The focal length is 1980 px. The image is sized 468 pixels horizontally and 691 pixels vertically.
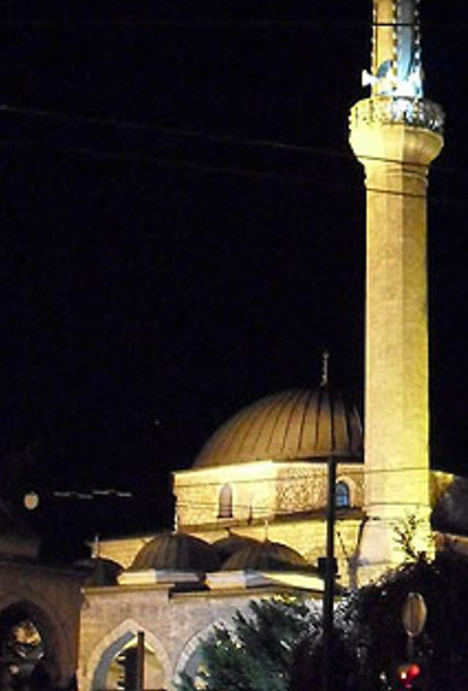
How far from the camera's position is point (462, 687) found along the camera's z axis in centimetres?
2942

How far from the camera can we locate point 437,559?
3039cm

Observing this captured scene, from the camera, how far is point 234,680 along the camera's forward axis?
33.6 m

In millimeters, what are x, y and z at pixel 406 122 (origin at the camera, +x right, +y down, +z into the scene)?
(3284, -4251, 37869)

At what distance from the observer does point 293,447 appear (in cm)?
4644

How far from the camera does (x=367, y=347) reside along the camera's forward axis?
3791 cm

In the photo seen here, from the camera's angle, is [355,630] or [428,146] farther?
[428,146]

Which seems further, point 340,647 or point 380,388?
point 380,388

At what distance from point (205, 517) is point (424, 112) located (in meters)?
13.4

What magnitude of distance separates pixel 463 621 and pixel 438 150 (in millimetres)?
11901

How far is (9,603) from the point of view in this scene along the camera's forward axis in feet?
116

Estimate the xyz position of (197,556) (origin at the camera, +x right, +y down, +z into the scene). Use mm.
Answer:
(-755, 4425, 41256)

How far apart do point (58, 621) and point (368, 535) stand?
20.5 feet

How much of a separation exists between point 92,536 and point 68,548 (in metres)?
0.80

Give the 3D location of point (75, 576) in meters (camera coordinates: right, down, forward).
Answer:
(-2.91, 4.26, 36.35)

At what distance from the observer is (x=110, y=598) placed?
41.1 meters

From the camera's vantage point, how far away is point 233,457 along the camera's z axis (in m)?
47.4

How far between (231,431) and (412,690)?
28934 millimetres

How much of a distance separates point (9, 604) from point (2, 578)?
900mm

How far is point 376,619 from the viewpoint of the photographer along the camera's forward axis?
30.1 m

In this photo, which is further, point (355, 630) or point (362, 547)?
point (362, 547)
